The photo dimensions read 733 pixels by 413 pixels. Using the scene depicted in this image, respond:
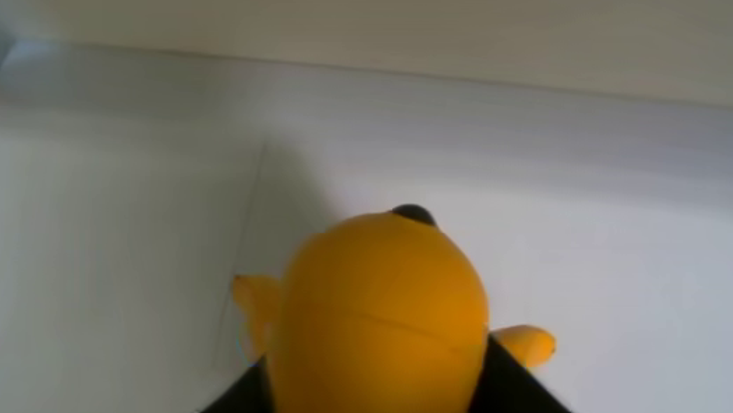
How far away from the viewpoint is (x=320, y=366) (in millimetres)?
75

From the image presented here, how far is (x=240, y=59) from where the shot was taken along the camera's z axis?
249 millimetres

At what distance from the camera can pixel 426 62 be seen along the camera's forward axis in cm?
23.2

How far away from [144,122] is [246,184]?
2.70 inches

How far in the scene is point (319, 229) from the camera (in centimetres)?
20.9

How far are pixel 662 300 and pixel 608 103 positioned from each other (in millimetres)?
102

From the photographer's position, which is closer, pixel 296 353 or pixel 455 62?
pixel 296 353

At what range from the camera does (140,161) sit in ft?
0.740

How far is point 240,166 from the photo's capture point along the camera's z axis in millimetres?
224

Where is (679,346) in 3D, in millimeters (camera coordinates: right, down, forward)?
(129, 58, 186)

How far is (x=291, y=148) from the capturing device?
22.7 centimetres

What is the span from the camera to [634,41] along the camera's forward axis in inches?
7.93

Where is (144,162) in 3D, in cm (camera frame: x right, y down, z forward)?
(-11.1, -2.2, 22.5)

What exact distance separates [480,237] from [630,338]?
7.3cm

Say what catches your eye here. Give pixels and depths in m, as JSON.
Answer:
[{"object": "orange plush toy", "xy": [377, 313], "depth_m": 0.076}]

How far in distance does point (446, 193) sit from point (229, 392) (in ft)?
0.508

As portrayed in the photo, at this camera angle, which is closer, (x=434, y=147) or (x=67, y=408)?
(x=67, y=408)

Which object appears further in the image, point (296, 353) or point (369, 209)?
point (369, 209)
